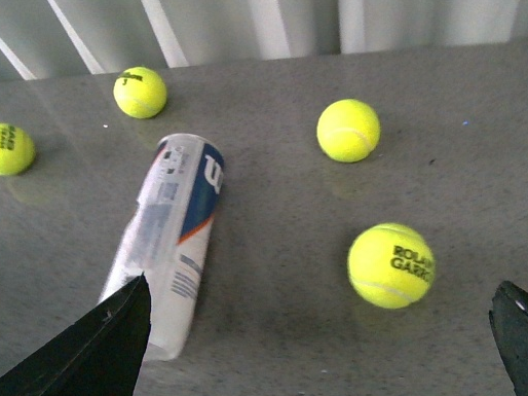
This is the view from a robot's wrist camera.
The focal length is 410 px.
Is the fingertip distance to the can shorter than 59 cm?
Yes
